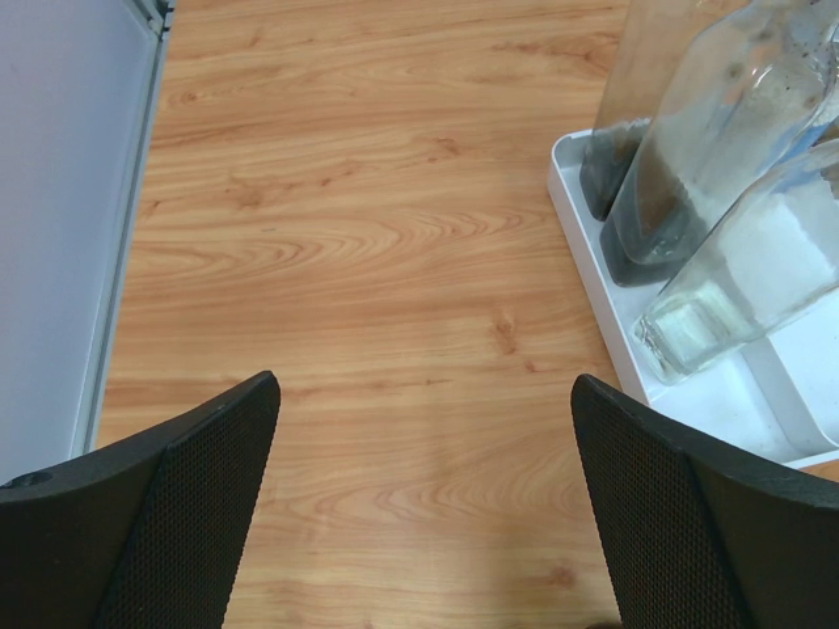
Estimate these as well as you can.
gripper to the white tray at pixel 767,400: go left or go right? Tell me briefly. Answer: Right, judging by the image.
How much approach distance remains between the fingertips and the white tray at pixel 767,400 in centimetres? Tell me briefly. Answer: Approx. 10.5 centimeters.
